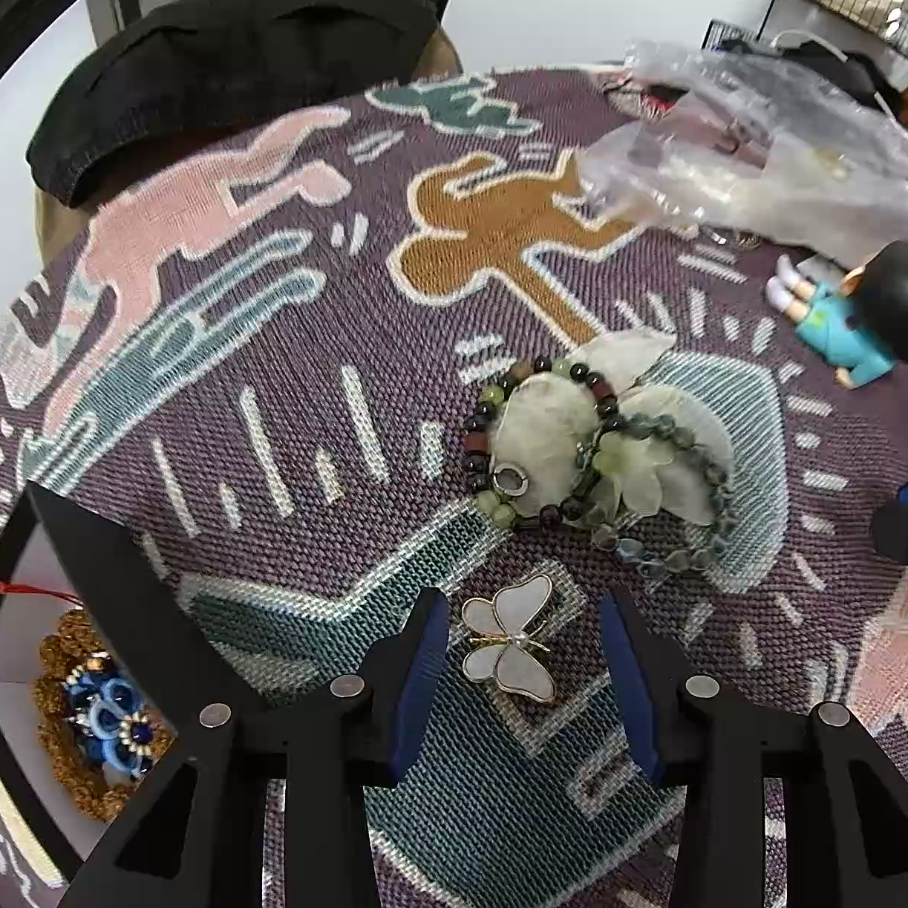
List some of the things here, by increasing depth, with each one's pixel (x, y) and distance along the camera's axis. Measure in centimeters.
- white butterfly brooch: [503, 654]; 13.8 cm
- brown beaded bracelet: [486, 482]; 15.9 cm
- brown beaded bracelet with blue charms: [491, 486]; 15.9 cm

